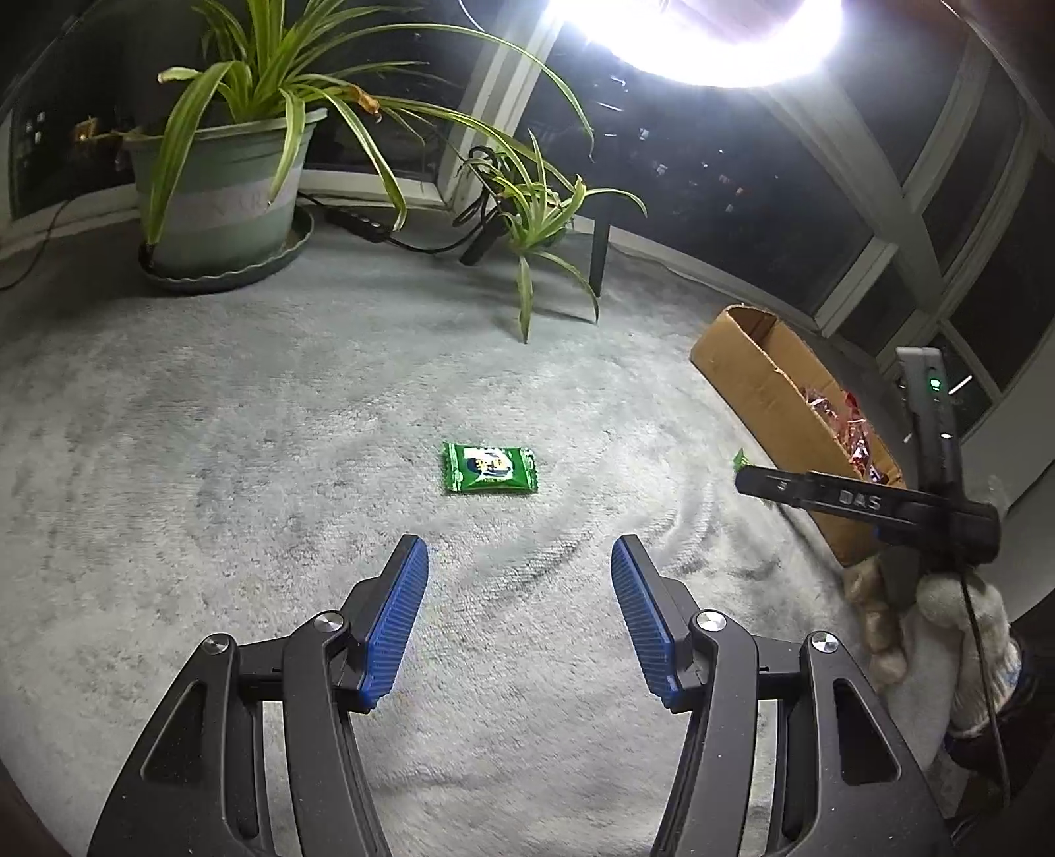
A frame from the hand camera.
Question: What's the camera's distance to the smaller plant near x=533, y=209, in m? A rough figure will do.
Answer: 0.25m.

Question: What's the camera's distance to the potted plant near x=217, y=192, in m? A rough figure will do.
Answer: 0.16m.

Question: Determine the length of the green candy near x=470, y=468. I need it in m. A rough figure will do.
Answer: 0.05m.

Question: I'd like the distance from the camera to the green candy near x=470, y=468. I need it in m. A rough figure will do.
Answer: 0.19m.

